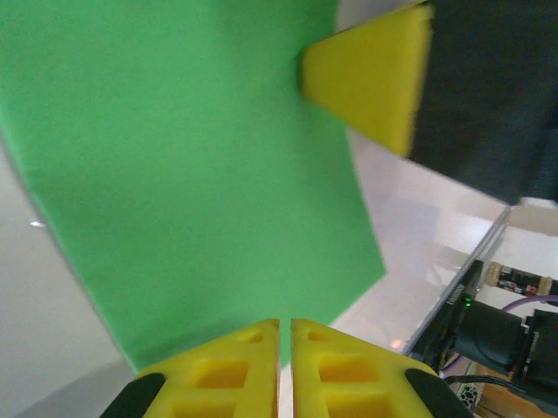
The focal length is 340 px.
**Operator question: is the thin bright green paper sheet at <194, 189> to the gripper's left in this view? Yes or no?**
Yes.

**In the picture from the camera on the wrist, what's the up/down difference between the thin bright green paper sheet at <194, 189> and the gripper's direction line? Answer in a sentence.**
The up/down offset of the thin bright green paper sheet at <194, 189> from the tool axis, in the gripper's frame, is 1.5 inches up.

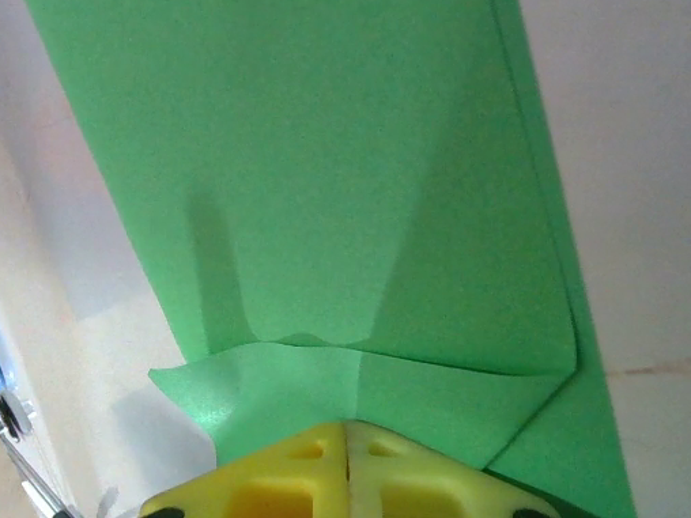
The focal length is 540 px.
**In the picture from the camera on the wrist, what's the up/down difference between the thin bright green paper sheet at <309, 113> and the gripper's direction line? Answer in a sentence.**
The up/down offset of the thin bright green paper sheet at <309, 113> from the tool axis, in the gripper's frame, is 2.3 inches up.

